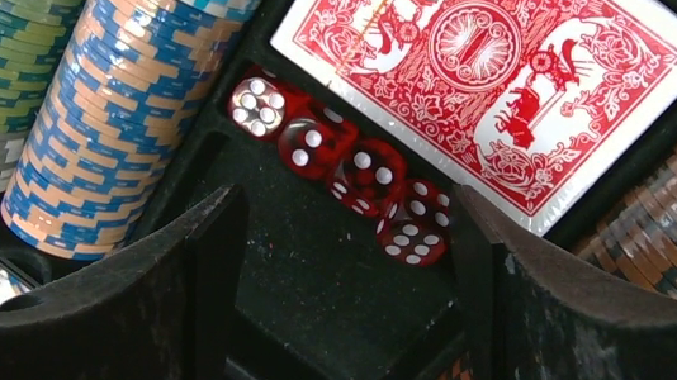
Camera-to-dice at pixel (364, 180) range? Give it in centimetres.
around 15.3 cm

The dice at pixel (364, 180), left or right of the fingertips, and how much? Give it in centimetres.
right: 0.4 cm

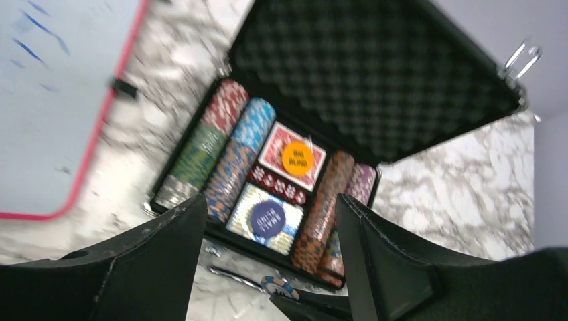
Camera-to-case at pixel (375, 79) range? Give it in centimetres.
around 34.6 cm

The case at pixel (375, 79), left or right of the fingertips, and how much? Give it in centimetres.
right: 11.5 cm

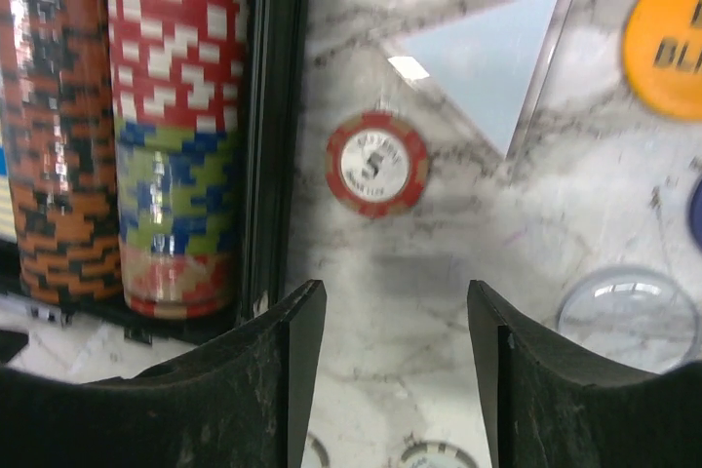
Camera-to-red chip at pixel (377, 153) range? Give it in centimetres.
around 16.1 cm

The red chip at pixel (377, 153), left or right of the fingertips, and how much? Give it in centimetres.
left: 0.8 cm

